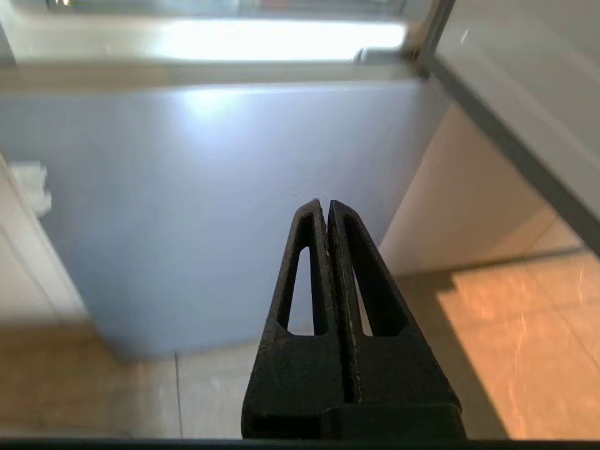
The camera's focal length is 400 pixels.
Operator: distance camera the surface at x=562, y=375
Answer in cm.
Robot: 117 cm
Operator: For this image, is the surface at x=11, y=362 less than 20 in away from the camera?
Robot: no
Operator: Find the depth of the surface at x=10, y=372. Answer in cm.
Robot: 97 cm
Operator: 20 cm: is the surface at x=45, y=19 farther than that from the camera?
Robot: yes
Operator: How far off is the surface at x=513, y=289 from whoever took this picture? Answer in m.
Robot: 1.34 m
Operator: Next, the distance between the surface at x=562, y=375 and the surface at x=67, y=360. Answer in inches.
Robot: 53 in
